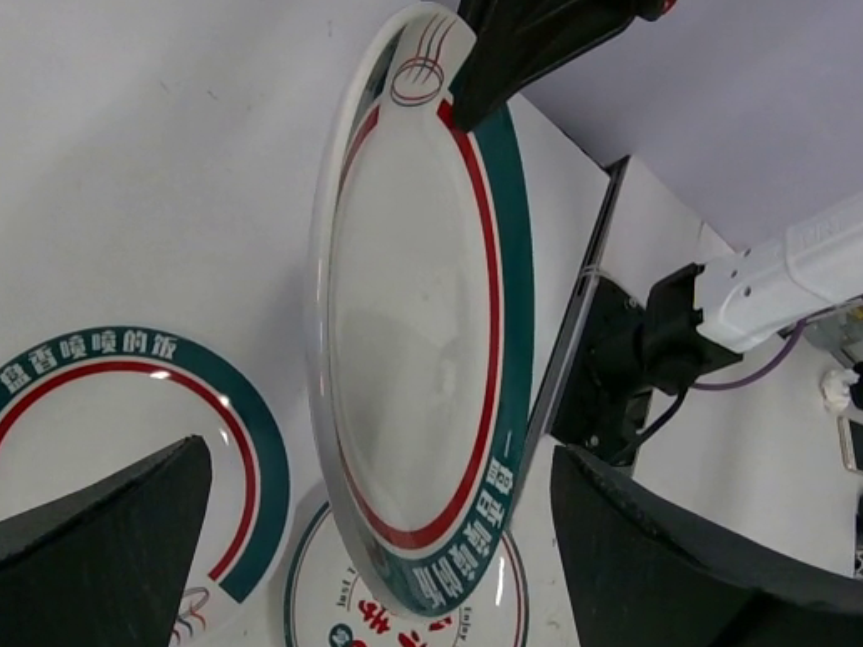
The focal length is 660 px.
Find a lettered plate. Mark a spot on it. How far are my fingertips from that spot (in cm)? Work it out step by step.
Where the fingertips would meet: pixel (377, 455), depth ≈ 14.9 cm
Lettered plate: pixel (423, 299), depth ≈ 26.0 cm
Forward = object depth - fingertip depth = 26.0 - 14.9 = 11.1 cm
Right of the fingertips ≈ 1.4 cm
Down from the fingertips ≈ -4.9 cm
Total distance = sqrt(forward^2 + right^2 + down^2) = sqrt(11.1^2 + 1.4^2 + (-4.9)^2) = 12.2 cm
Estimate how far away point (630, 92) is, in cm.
70.3
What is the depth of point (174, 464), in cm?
12.8
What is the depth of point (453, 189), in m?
0.263
